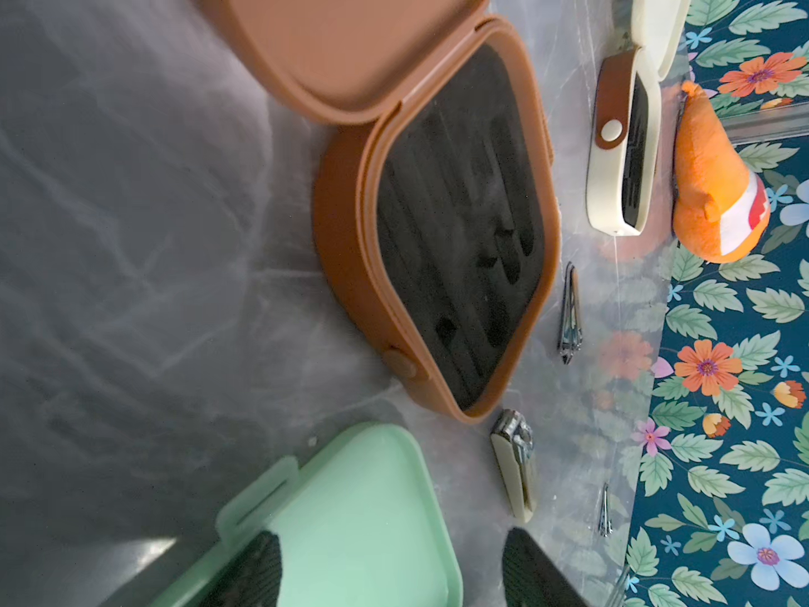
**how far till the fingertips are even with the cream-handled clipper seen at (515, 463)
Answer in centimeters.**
roughly 8.8 centimetres

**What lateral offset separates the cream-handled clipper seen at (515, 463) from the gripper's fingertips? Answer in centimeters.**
6.2 centimetres to the right

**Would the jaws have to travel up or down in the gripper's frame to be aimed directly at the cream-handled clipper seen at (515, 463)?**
down

